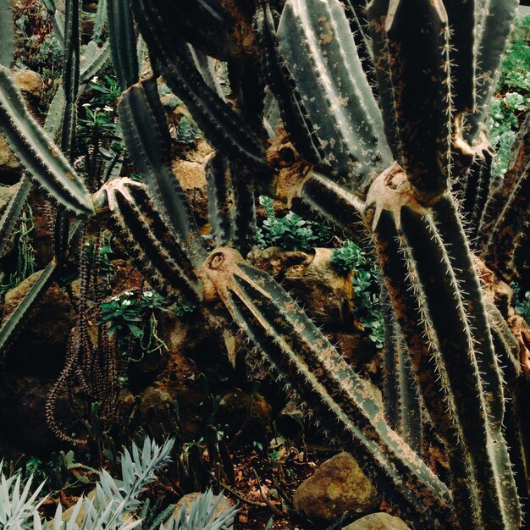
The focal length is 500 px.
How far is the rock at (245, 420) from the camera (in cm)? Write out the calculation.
Edge pixels: (218, 417), (272, 417)
Actual size ≈ 31.1 cm
Size in the image = 272 - 218 = 54 px
Depth = focal length × actual size / size in the image = 500 × 31.1 / 54 = 288.0 cm
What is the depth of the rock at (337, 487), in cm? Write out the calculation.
Edge pixels: (299, 513), (361, 468)
Actual size ≈ 33.7 cm
Size in the image = √((361 - 299)² + (513 - 468)²) = 77 px
Depth = focal length × actual size / size in the image = 500 × 33.7 / 77 = 218.8 cm
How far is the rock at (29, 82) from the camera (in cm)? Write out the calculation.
Edge pixels: (15, 82), (43, 82)
Actual size ≈ 21.4 cm
Size in the image = 43 - 15 = 28 px
Depth = focal length × actual size / size in the image = 500 × 21.4 / 28 = 382.1 cm
